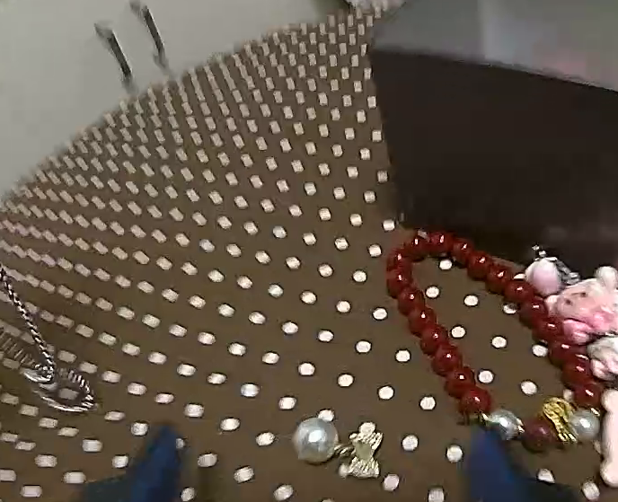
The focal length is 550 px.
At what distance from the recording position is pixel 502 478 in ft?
0.300

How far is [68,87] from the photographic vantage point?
674 millimetres

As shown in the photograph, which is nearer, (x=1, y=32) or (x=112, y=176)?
(x=112, y=176)

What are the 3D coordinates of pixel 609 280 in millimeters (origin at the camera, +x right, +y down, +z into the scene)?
(84, 7, 140)

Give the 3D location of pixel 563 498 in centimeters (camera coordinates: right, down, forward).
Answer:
(4.4, 4.2, 8.2)

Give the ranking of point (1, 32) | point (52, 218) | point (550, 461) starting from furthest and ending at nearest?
point (1, 32) → point (52, 218) → point (550, 461)

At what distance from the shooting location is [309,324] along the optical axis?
0.168 metres

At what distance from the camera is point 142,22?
733 mm

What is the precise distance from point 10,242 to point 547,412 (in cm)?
23.5

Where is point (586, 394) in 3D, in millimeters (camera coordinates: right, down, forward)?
(71, 36, 126)

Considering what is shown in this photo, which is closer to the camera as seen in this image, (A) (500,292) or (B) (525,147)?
(B) (525,147)

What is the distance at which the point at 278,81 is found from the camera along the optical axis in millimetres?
275

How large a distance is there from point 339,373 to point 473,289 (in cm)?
4.8

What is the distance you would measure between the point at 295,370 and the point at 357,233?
0.055m

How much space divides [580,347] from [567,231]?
32 mm

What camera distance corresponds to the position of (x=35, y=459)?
154 millimetres

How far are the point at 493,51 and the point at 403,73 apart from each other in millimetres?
24

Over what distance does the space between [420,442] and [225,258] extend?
97 millimetres

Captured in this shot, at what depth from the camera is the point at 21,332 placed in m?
0.196

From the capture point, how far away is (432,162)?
15.4cm

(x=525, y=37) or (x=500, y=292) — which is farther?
(x=500, y=292)

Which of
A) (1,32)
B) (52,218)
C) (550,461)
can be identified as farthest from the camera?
(1,32)

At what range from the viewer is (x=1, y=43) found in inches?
22.72
